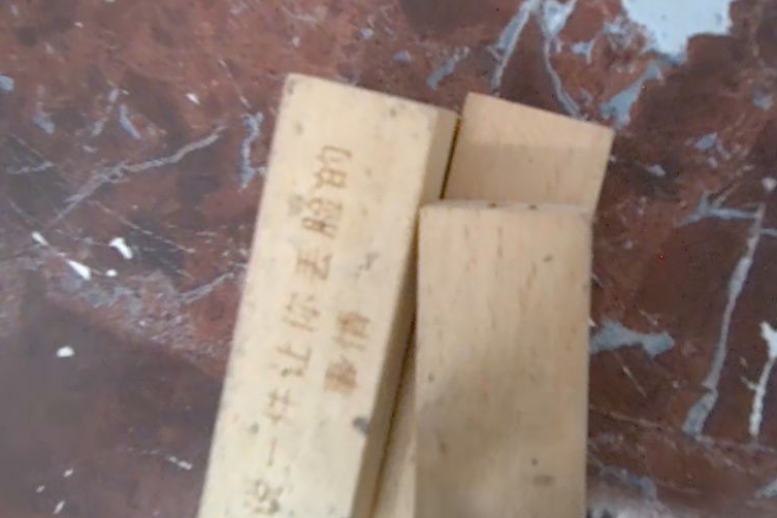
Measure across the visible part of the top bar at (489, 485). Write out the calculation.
Physical size: about 2.5 cm
Edge pixels: (413, 484), (585, 487)
Size in the image = sqrt((585 - 413)^2 + (487 - 484)^2) = 172 px
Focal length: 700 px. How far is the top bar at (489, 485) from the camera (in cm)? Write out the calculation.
Depth = focal length * physical size / size in the image = 700 * 2.5 / 172 = 10.2 cm
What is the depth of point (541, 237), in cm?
9.9
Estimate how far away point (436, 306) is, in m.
0.10
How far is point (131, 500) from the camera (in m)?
0.15
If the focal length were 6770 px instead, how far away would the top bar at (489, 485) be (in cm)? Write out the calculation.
Depth = focal length * physical size / size in the image = 6770 * 2.5 / 172 = 98.4 cm
